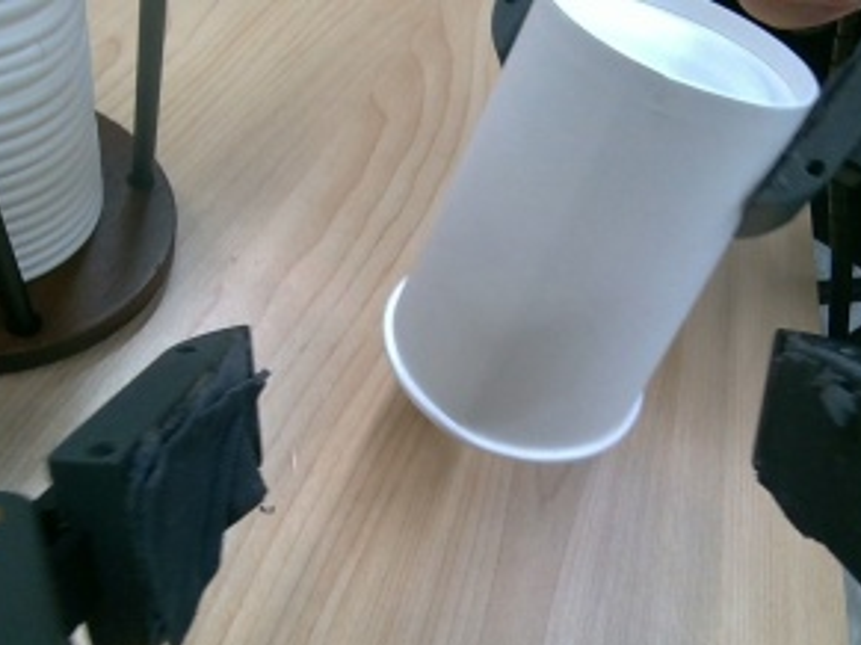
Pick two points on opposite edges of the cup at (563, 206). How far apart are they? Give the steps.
True span ≈ 5.8 cm
Edges: (466, 151), (703, 285)
Span in pixels = √((703 − 466)² + (285 − 151)²) = 272 px
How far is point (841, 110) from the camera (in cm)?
11.4
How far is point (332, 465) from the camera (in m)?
0.195
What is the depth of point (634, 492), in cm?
23.1
